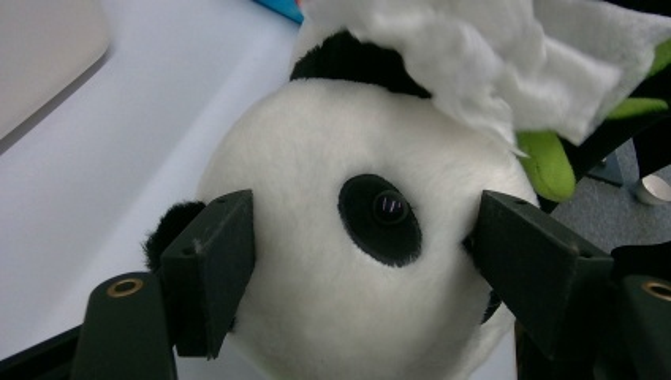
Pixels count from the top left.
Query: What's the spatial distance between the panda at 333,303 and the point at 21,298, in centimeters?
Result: I'd say 16.3 centimeters.
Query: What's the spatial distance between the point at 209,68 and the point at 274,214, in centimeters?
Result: I'd say 21.0 centimeters.
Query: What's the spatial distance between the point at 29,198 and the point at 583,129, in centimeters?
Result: I'd say 26.1 centimeters.
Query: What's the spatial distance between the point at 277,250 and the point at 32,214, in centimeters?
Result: I'd say 17.0 centimeters.
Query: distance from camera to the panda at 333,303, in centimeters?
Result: 10.2 centimeters, roughly.
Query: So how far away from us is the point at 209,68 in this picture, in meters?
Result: Looks like 0.267 meters.
